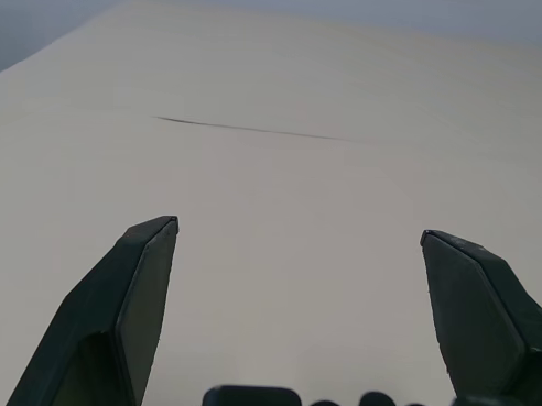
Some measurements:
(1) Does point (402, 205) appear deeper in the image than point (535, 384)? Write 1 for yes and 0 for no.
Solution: 1
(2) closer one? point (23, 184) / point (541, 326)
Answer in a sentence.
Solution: Point (541, 326) is nearer.
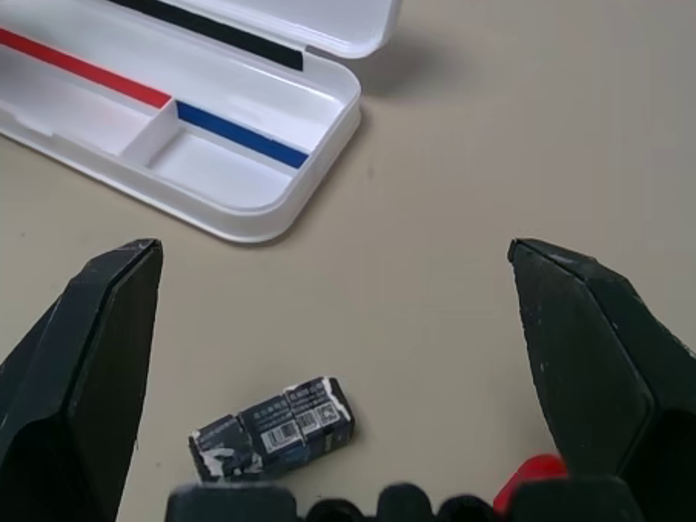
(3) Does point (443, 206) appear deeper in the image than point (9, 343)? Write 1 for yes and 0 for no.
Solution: 1
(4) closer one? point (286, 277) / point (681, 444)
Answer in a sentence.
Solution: Point (681, 444) is nearer.
